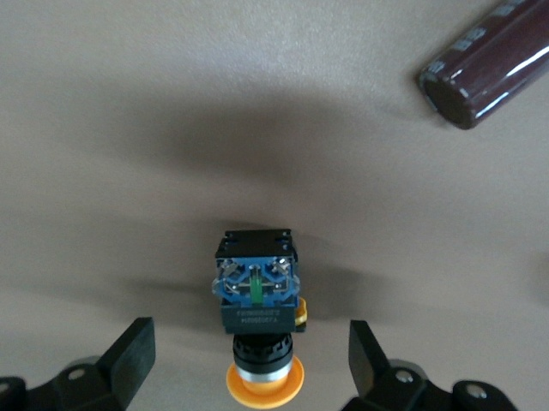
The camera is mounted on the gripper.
Query: please estimate depth for the surface at 536,256
Measure in millimeters. Number only.
Result: 166
Query: What's the camera depth reading for the surface at 442,292? Measure in millimeters. Number only.
Result: 173
Query: The surface at 44,362 vs the surface at 17,116: how much deeper into the scene is the first? Measure in millimeters. Number only.
Result: 45
Query: Where along the depth axis is the yellow button at 257,321, counting from the camera? Measure in millimeters. Number only.
Result: 144
